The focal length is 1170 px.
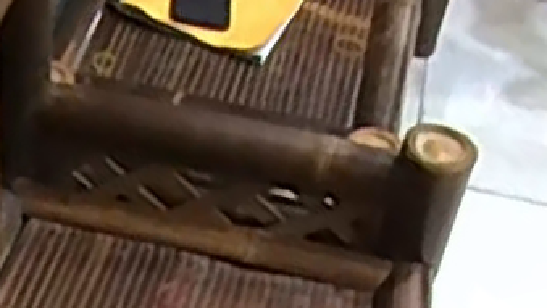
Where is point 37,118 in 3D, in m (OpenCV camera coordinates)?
(-0.246, -0.037, 1.211)

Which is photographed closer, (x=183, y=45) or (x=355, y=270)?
(x=355, y=270)

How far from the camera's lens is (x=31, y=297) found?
1.147 metres

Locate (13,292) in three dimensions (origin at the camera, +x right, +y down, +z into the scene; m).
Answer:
(-0.258, 0.138, 1.149)

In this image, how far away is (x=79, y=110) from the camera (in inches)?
47.76

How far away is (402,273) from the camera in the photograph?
1204 mm

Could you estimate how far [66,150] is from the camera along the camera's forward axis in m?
1.261

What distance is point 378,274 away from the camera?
1220mm

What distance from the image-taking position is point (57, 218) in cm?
124.7

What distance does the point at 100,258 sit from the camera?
120.8 centimetres

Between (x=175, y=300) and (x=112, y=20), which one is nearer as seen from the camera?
(x=175, y=300)

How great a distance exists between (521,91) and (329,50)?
2.432ft

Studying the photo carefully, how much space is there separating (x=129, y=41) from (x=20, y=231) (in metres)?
0.304

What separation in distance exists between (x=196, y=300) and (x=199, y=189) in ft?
0.527

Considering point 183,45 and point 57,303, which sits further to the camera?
point 183,45

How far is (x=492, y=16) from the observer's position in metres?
2.260

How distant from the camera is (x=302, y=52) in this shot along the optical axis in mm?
1470

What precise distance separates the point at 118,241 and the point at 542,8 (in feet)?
4.326

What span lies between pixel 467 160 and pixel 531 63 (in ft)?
3.604

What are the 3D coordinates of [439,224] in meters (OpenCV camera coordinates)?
(0.168, 0.072, 1.218)

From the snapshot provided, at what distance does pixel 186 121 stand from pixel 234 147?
2.25 inches
